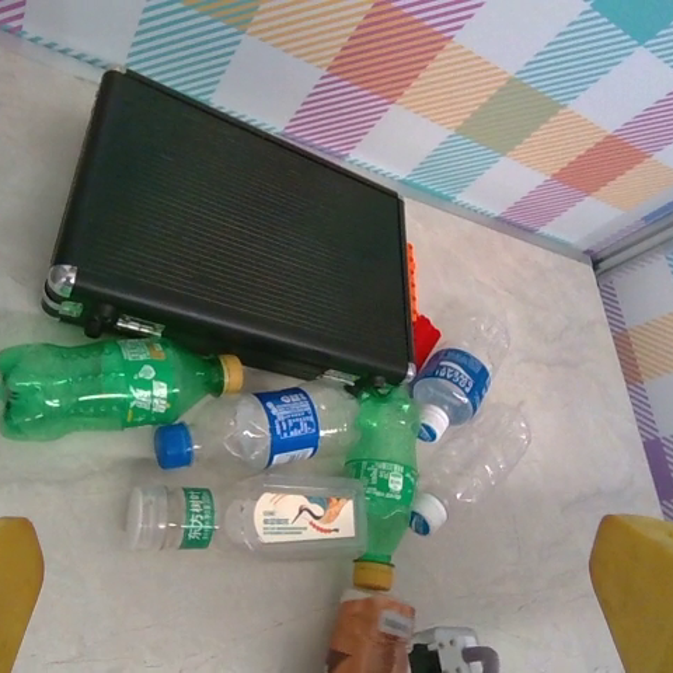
> What's the real length of the black case near (211, 234), longest dimension? Roughly is fine.
29cm
> If you stretched a string from the brown-label bottle near (372, 630) straight to the green bottle near (58, 391), how long would it be? Roughly is fine.
26cm
> The black case near (211, 234) and the green bottle near (58, 391): which of them is farther from the lens?
The black case
